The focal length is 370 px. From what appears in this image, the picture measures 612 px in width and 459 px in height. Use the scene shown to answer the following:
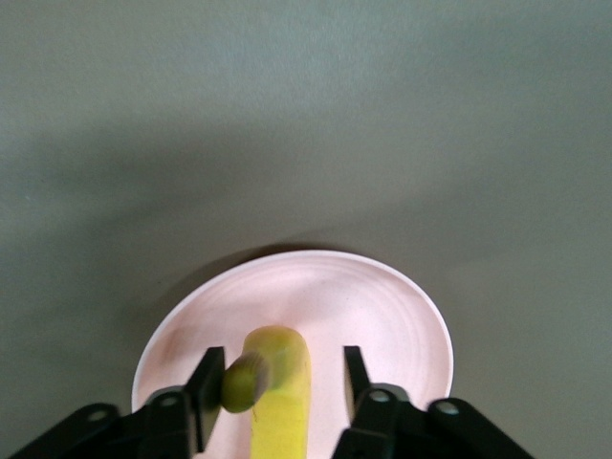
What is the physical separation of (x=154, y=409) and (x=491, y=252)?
0.22 meters

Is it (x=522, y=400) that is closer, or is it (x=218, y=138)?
(x=218, y=138)

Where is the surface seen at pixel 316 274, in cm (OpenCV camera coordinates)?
(0.4, 2.5, 21.4)

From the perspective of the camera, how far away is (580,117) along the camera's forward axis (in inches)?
8.85

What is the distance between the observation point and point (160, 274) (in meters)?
0.21

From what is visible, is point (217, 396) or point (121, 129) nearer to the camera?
point (217, 396)

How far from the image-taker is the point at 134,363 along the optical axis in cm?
22.2

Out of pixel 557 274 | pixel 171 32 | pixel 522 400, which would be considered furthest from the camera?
pixel 522 400

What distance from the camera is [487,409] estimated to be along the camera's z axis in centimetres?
28.7

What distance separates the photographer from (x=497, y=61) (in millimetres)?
206

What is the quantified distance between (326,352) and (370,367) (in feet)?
0.11

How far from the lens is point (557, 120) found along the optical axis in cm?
22.3

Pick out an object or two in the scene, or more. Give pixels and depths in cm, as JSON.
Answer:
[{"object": "pink plate", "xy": [383, 306], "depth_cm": 22.7}, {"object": "banana", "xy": [278, 401], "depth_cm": 17.0}]

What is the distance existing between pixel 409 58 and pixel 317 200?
0.09 m

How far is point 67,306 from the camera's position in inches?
8.07

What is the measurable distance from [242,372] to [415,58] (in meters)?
0.18

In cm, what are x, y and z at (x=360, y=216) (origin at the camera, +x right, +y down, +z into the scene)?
(3.1, -0.9, 21.9)

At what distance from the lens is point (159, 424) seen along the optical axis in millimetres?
103
